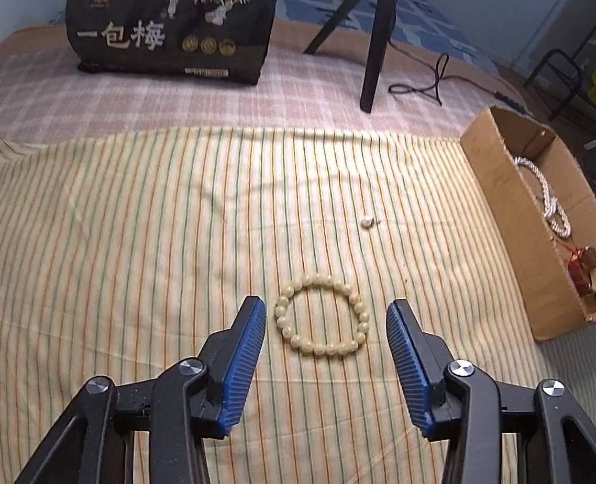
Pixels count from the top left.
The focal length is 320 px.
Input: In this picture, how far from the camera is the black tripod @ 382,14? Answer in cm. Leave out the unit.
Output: 27.5
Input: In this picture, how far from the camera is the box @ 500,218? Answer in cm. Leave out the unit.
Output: 28.1
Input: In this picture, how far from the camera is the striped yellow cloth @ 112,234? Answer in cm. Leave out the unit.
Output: 20.3
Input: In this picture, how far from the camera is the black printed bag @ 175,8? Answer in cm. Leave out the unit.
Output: 23.7
